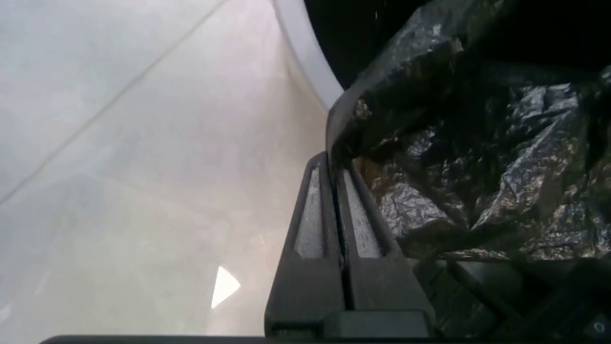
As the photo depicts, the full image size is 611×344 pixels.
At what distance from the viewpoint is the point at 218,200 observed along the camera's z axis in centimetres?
38.3

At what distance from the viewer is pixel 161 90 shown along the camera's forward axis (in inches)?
13.80

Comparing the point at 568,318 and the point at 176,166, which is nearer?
the point at 568,318

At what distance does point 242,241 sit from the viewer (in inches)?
15.60

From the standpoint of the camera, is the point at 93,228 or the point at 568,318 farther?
the point at 93,228

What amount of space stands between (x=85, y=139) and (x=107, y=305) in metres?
0.211

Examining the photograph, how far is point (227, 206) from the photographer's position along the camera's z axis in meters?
0.385

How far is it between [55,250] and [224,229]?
20.3cm

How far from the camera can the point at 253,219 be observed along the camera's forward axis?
39.2 cm

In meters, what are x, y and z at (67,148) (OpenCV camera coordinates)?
(-0.267, -0.028, 0.352)

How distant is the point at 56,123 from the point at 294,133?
26.7 cm

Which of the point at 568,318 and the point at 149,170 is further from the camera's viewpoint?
the point at 149,170

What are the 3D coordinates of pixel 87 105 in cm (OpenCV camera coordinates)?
(-23.9, -7.6, 34.6)

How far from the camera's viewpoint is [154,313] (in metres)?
0.404

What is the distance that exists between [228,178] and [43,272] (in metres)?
0.256

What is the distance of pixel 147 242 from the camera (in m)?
0.383

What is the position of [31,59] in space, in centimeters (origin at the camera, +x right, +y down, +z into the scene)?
(-28.9, -12.1, 33.1)

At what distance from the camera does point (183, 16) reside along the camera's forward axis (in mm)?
338

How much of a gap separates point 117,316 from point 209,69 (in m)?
0.334

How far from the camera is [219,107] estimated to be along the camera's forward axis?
14.22 inches

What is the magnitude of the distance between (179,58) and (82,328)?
14.27 inches
